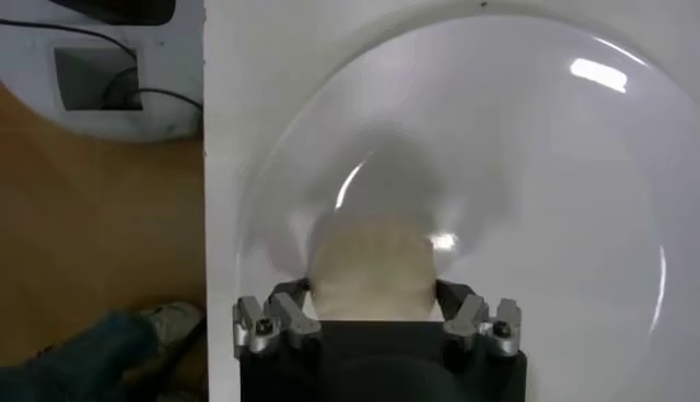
<question>What's the depth of the white plate near (525, 164) in this frame, in centimeters? Answer in JSON.</question>
<answer>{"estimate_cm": 23.5}</answer>
<question>I want to know how far the spot at pixel (214, 25) is from the camera. Report lengths in centimeters. Answer in JSON.</question>
<answer>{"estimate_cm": 23.6}</answer>
<question>Depth estimate for the spot at pixel (36, 215), please. Report lengths in centimeters. Answer in JSON.</question>
<answer>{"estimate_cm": 97.1}</answer>
<question>The spot at pixel (505, 284) — depth, in centimeters? Answer in JSON.</question>
<answer>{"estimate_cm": 24.4}</answer>
<question>How far off is the spot at pixel (270, 341) from whoever took this picture, in centimeters? Answer in JSON.</question>
<answer>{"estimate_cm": 14.3}</answer>
<question>Please report the distance between the lens and the spot at pixel (295, 133). Report lengths in centimeters. Answer in JSON.</question>
<answer>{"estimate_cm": 21.5}</answer>
